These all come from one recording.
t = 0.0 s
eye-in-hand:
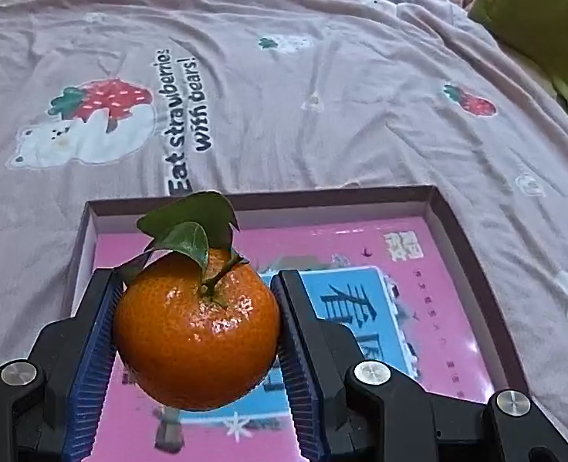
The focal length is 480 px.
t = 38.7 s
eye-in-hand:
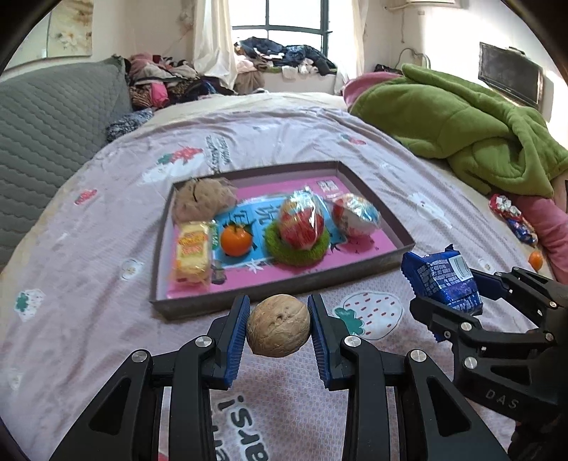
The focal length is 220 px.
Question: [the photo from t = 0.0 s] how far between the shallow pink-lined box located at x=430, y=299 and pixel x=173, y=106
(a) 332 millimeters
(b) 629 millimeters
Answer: (a) 332 millimeters

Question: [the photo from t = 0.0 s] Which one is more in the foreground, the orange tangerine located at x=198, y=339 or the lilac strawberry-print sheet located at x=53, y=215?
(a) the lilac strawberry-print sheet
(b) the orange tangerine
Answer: (b) the orange tangerine

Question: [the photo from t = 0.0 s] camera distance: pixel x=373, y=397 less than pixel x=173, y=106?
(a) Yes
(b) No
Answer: (a) Yes

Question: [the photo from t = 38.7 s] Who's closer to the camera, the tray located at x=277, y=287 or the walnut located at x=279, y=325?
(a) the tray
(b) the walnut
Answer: (b) the walnut

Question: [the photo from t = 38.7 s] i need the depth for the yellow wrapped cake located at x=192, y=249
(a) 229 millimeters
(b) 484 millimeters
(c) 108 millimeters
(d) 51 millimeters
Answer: (a) 229 millimeters

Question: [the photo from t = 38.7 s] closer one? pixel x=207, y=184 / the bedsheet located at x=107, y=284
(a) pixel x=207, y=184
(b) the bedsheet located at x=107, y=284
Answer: (b) the bedsheet located at x=107, y=284

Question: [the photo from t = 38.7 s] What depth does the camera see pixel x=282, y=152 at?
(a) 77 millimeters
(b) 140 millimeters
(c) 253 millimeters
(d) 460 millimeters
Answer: (d) 460 millimeters

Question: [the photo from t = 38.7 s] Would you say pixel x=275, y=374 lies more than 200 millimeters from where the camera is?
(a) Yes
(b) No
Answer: (b) No

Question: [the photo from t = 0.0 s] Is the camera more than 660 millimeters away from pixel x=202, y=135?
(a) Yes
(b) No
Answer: (b) No

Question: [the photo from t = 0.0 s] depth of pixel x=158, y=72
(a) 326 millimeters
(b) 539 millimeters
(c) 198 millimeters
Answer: (b) 539 millimeters

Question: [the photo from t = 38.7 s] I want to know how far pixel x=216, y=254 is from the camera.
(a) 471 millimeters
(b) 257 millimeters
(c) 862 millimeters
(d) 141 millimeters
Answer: (b) 257 millimeters

